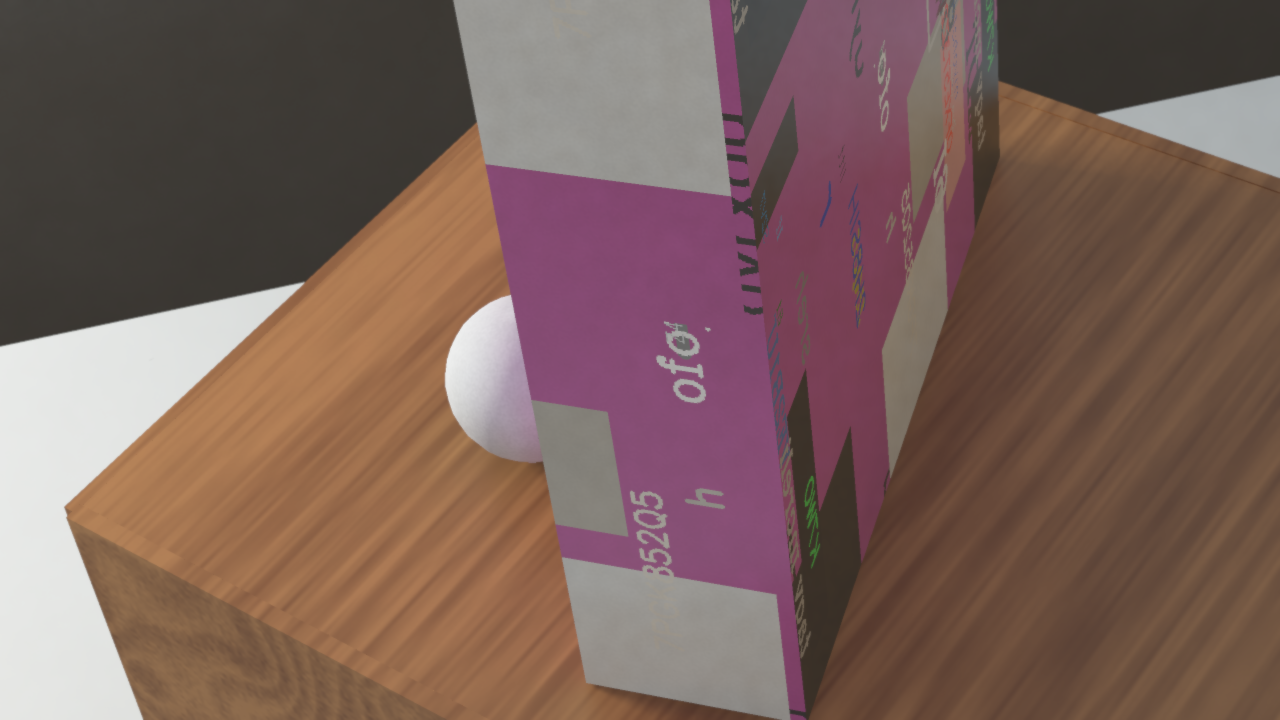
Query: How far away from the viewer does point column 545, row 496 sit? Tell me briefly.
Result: Depth: 69.3 cm.
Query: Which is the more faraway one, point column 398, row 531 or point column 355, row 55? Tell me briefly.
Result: The more distant is point column 355, row 55.
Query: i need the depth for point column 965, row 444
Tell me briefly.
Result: 69.0 cm.
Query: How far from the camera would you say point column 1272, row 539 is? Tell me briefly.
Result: 65.7 cm from the camera.
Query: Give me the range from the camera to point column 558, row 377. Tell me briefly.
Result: 57.3 cm from the camera.
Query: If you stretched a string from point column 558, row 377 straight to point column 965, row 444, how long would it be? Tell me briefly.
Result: My estimate is 15.4 cm.
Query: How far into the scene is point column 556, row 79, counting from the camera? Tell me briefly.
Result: Point column 556, row 79 sits about 51.2 cm away.
